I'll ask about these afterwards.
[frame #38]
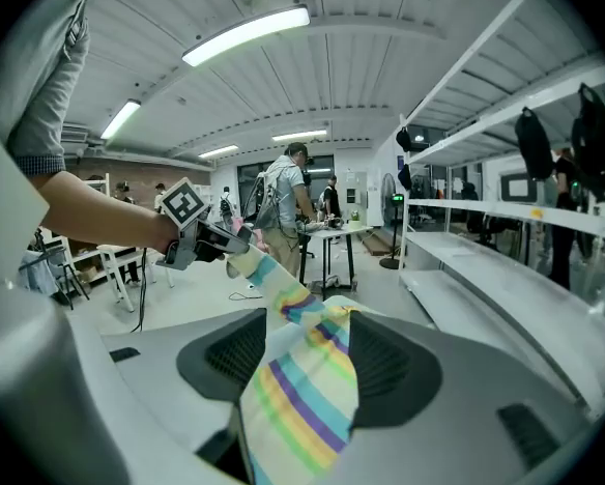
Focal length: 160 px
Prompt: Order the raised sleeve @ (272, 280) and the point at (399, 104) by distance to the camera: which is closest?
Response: the raised sleeve @ (272, 280)

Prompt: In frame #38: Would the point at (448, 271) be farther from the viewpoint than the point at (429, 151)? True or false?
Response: true

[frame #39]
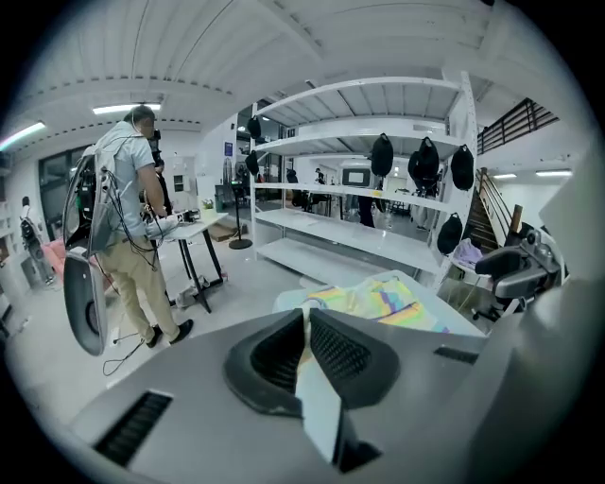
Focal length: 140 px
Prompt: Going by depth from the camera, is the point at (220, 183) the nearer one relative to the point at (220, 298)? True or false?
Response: false

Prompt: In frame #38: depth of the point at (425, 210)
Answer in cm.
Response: 431 cm

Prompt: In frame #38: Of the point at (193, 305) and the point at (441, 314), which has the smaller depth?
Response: the point at (441, 314)

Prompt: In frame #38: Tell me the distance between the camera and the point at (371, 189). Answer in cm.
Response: 409 cm

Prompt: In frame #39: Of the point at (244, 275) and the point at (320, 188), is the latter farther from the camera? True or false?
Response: false

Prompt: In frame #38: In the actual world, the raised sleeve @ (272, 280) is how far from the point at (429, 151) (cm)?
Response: 145 cm

